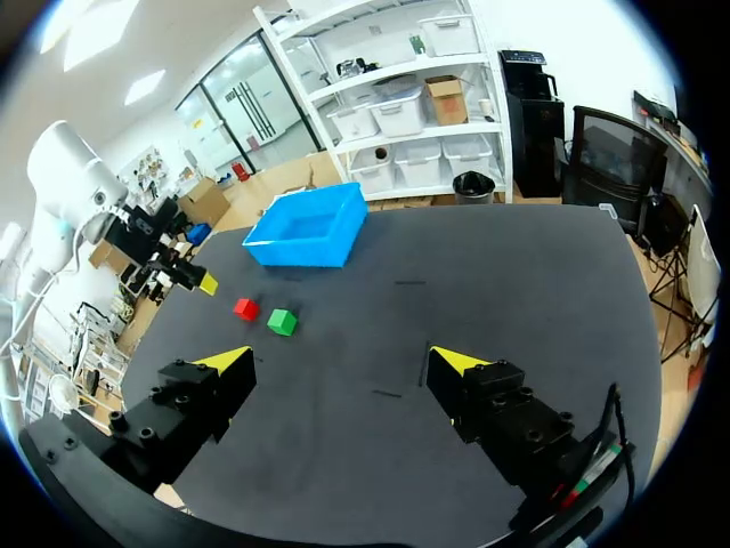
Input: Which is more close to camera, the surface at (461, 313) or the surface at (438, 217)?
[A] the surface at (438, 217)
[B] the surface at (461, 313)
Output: [B] the surface at (461, 313)
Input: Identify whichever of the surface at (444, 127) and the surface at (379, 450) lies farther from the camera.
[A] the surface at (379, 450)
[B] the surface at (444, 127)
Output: [B] the surface at (444, 127)
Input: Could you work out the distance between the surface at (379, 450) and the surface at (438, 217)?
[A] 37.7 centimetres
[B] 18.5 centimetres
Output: [A] 37.7 centimetres
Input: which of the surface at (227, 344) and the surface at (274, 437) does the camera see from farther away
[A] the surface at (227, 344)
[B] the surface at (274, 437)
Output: [A] the surface at (227, 344)
